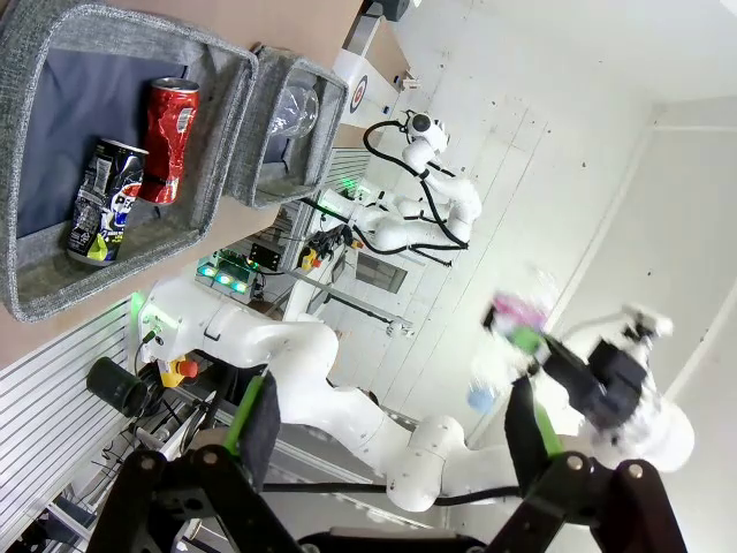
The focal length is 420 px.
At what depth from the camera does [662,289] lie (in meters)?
2.29

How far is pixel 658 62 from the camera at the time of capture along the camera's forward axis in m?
2.33

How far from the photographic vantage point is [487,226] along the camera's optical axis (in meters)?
3.60

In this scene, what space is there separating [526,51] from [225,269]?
2996 mm

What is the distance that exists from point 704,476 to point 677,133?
2.67 m

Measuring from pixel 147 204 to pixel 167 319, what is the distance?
0.40m

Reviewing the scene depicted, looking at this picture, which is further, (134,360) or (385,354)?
(385,354)

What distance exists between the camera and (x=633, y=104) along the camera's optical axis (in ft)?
9.95

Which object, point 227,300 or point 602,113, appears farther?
point 602,113

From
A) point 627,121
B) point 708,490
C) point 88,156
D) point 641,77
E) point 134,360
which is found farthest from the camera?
point 627,121

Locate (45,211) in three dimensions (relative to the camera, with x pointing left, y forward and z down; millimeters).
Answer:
(284, 277, -61)

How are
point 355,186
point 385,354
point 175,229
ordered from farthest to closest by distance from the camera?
point 385,354 > point 355,186 > point 175,229

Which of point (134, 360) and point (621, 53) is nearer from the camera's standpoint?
point (134, 360)

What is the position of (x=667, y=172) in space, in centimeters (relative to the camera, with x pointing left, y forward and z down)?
(-232.0, 267.2, -87.4)

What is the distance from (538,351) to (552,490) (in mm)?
342

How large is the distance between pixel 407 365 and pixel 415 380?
7.73 inches

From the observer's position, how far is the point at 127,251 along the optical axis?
369 mm

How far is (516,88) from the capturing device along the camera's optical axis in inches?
125.99

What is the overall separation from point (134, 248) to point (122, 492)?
0.37 meters

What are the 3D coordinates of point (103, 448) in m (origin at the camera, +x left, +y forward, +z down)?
(0.625, 0.767, 0.382)

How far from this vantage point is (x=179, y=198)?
0.45 meters

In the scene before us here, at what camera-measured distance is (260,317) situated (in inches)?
32.30

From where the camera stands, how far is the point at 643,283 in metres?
2.54
